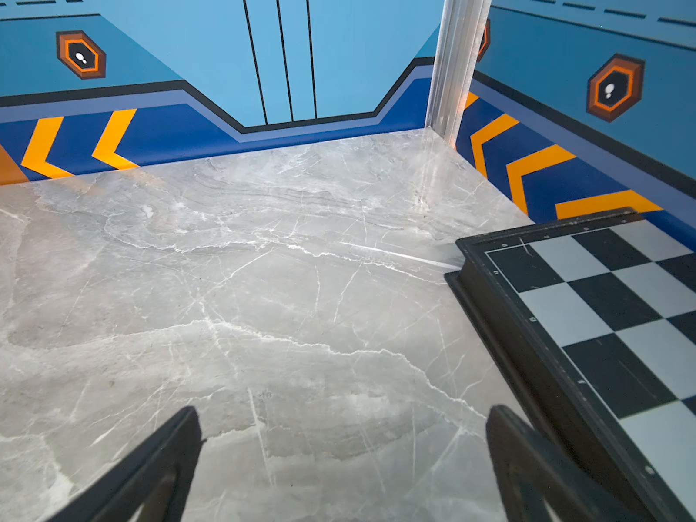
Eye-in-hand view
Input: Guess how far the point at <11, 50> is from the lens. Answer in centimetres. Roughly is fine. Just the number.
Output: 30
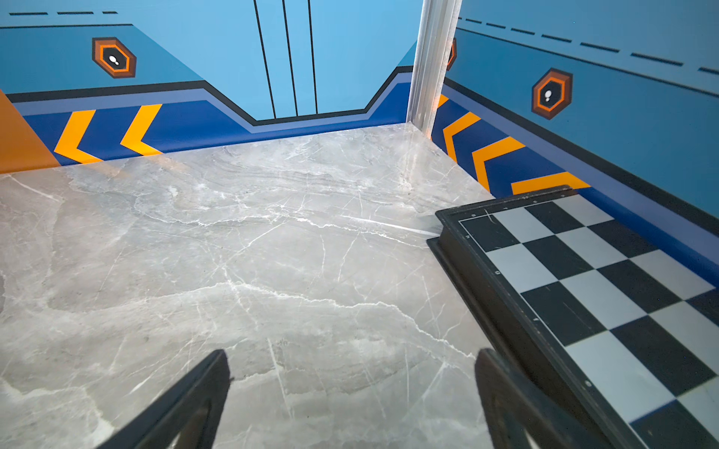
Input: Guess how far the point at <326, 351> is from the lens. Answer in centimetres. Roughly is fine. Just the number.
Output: 18
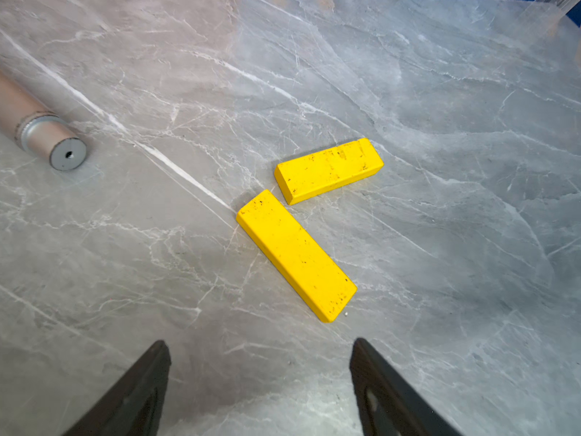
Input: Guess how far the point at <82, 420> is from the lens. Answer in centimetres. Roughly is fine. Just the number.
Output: 6
